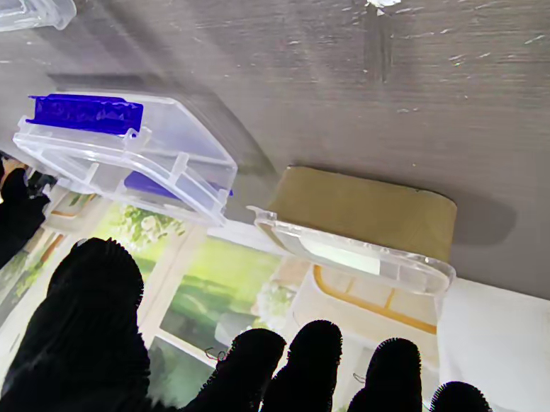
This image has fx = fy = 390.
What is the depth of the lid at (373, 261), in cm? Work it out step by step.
Real size ≈ 15.6 cm
Edge pixels: (261, 229), (450, 283)
Size in pixels = √((450 − 261)² + (283 − 229)²) = 197 px
Depth = focal length × real size ÷ size in pixels = 390 × 15.6 ÷ 197 = 30.9 cm
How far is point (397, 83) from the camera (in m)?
0.20
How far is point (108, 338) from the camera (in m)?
0.07
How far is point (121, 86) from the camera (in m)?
0.33
